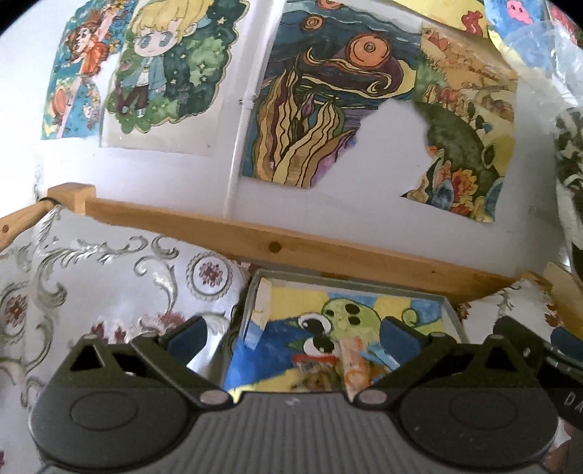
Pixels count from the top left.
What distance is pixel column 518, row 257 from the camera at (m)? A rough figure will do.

roughly 0.50 m

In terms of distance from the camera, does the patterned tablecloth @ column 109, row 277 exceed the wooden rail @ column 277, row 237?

nope

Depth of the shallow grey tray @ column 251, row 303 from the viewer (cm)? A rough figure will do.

roughly 38 cm

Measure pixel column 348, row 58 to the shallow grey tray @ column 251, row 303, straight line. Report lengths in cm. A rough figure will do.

roughly 43 cm

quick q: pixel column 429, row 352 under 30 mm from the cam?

nope

